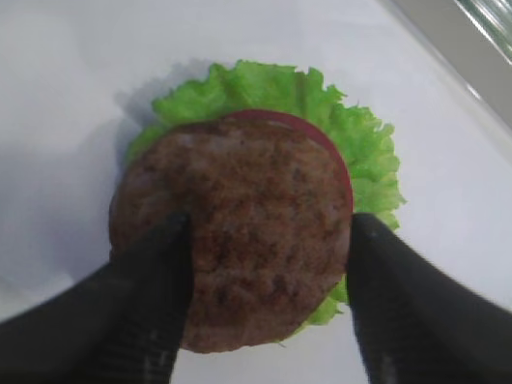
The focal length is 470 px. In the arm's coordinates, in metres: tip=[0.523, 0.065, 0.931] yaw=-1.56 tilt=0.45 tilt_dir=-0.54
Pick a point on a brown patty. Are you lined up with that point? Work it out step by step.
Brown patty: at (259, 189)
Going straight down, the gripper lands at: (248, 228)
Error right in the image ~ 0.003 m
Error up in the image ~ 0.012 m
Image right, in the arm's axes = (cos(yaw), sin(yaw)) = (cos(-1.56), sin(-1.56)) = (0.011, -1.000)
Image up, in the arm's axes = (-sin(yaw), cos(yaw)) = (1.000, 0.011)
Move = error right * image right + error up * image up = 0.003 * (0.011, -1.000) + 0.012 * (1.000, 0.011) = (0.012, -0.003) m
New position = tip + move = (0.523, 0.065) + (0.012, -0.003) = (0.535, 0.062) m
Distance to move = sqrt(0.012**2 + (-0.003)**2) = 0.012 m
Lined up (within 0.02 m)? 0.012 < 0.02, so yes
